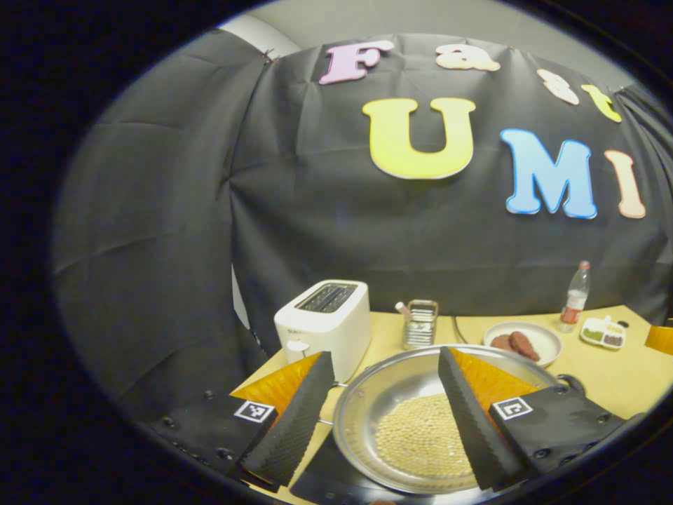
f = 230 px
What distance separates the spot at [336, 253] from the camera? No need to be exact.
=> 0.70 metres
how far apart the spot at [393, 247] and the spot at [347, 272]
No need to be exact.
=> 0.17 metres
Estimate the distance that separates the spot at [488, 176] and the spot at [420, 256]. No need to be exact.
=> 0.35 metres
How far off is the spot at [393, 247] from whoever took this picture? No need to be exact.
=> 0.64 metres
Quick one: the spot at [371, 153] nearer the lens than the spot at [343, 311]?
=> no
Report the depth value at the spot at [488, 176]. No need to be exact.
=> 0.50 metres
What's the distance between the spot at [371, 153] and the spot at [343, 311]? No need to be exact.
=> 0.51 metres
